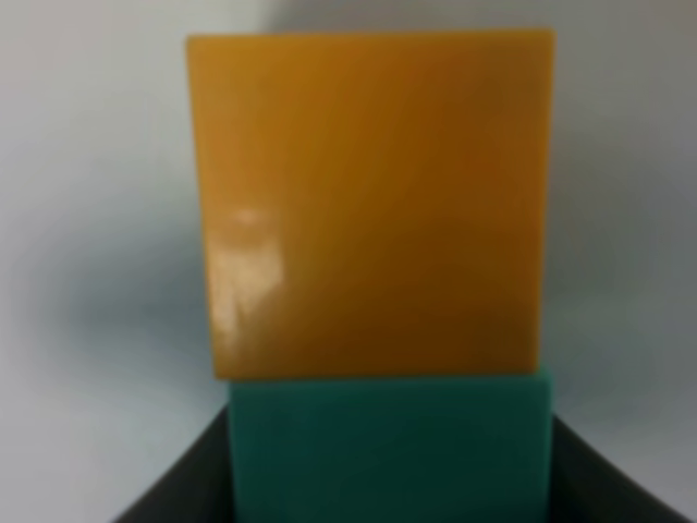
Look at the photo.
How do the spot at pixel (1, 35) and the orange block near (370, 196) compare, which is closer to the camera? orange block near (370, 196)
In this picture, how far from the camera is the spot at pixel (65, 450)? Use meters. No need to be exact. 0.14
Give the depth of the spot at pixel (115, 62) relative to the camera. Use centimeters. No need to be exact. 12
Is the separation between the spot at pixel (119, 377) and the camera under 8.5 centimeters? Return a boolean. False
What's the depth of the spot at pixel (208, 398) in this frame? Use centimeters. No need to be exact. 14
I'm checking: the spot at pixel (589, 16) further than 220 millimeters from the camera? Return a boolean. False
